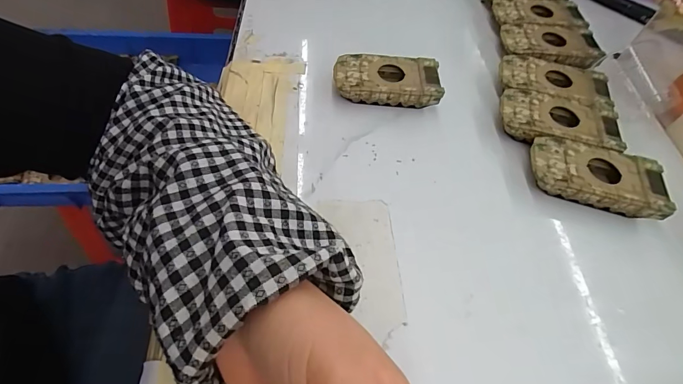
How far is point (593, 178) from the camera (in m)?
0.29
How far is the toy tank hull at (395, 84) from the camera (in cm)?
35.8
